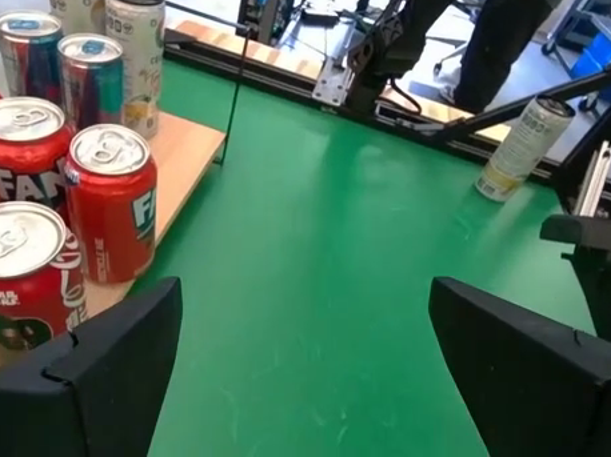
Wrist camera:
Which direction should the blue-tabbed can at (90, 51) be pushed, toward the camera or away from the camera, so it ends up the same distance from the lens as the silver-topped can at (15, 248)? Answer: toward the camera
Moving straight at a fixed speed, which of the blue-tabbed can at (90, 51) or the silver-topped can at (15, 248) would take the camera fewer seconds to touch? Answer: the silver-topped can
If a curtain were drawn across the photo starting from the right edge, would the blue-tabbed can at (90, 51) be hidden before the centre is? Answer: no
